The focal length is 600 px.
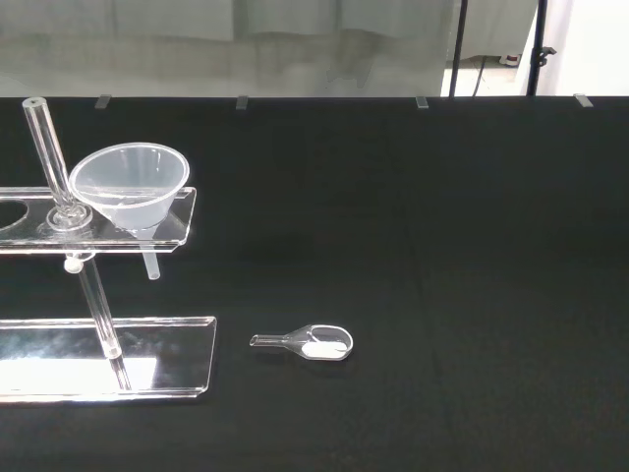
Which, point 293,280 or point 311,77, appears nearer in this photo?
point 293,280

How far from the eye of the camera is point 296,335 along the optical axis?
62.2 centimetres

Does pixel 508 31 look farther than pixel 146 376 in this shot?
Yes

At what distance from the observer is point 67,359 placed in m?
0.609

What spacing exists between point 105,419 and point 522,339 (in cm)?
42.4

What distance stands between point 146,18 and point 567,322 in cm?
107.5

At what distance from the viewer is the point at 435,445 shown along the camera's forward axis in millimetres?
544

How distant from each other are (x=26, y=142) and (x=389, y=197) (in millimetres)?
559

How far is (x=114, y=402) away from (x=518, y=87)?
126.9 centimetres

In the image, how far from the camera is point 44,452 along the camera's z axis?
53.3 cm

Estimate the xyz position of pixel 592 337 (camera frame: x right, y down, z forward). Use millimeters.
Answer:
(292, 107, 644)

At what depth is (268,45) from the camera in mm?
1376

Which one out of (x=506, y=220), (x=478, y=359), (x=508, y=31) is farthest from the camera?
(x=508, y=31)

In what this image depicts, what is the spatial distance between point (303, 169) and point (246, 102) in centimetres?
22.4

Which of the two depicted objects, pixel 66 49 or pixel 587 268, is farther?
pixel 66 49

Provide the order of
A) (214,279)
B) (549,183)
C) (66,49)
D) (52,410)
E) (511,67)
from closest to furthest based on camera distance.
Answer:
1. (52,410)
2. (214,279)
3. (549,183)
4. (66,49)
5. (511,67)

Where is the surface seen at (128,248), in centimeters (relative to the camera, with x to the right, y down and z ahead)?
(-14.8, 0.9, 47.4)

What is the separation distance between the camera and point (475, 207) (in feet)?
2.673

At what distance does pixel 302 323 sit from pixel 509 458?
0.242 m

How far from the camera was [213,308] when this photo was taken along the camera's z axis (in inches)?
26.27

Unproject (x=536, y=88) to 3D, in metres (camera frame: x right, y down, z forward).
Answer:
(0.479, -0.325, 1.326)

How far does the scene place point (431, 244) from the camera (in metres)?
0.756

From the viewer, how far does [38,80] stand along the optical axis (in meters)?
1.413
